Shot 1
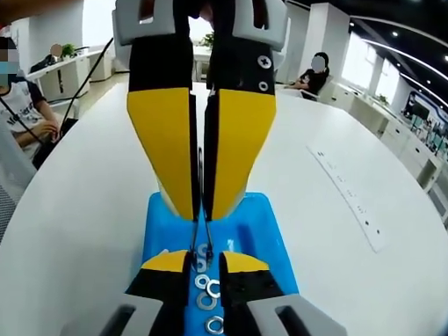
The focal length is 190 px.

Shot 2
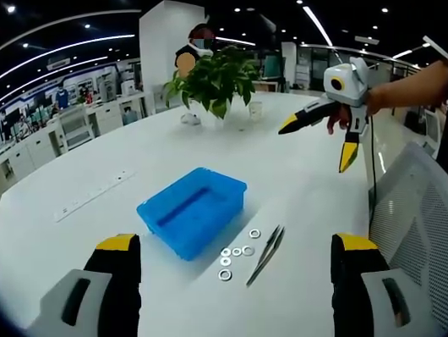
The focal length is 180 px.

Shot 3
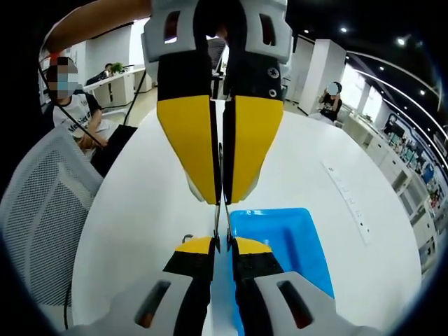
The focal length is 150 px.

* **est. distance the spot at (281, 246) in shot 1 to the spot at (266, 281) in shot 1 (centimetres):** 8.6
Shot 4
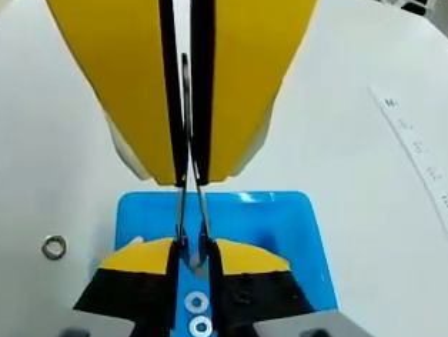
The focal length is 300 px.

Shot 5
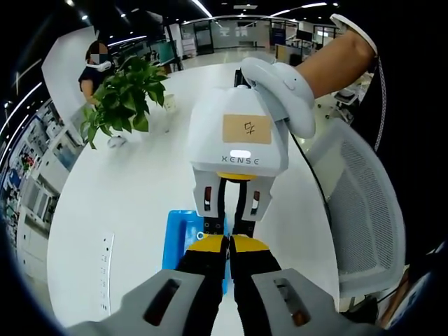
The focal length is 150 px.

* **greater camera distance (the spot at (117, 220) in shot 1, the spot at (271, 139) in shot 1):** spot at (271, 139) in shot 1
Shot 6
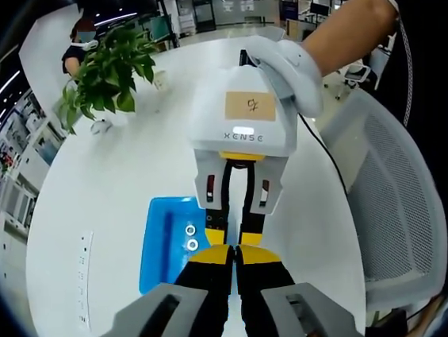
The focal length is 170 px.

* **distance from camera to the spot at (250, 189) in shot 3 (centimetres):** 7.1
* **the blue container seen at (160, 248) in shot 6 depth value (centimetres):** 25.6
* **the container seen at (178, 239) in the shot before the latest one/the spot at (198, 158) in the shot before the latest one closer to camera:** spot at (198, 158) in the shot before the latest one
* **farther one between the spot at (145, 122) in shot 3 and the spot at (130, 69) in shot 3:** spot at (130, 69) in shot 3
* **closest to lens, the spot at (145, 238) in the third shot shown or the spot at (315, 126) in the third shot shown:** spot at (145, 238) in the third shot shown
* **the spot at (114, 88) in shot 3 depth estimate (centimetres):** 220.7
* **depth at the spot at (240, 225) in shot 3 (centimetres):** 19.4
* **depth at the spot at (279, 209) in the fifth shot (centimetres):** 32.4
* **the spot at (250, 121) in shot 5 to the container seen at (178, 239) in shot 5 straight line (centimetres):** 30.9
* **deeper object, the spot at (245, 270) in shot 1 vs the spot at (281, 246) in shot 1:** spot at (281, 246) in shot 1
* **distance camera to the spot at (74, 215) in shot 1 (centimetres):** 17.9
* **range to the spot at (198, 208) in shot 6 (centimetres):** 28.4
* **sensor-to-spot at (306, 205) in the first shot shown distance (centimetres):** 26.9
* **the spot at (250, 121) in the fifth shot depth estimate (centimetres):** 7.3
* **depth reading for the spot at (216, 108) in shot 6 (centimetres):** 8.9
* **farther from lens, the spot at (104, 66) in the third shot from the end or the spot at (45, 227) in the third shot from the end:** spot at (45, 227) in the third shot from the end
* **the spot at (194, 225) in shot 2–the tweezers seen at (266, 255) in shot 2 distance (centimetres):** 13.3
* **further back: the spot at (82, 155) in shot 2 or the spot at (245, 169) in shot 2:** spot at (82, 155) in shot 2
